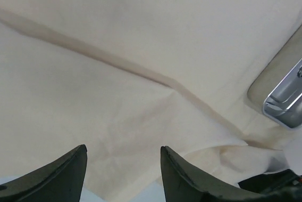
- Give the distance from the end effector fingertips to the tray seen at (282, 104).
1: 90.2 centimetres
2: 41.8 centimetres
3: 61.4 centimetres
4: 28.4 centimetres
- 2: 41.8 centimetres
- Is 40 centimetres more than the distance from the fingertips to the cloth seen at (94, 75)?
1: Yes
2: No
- 1: Yes
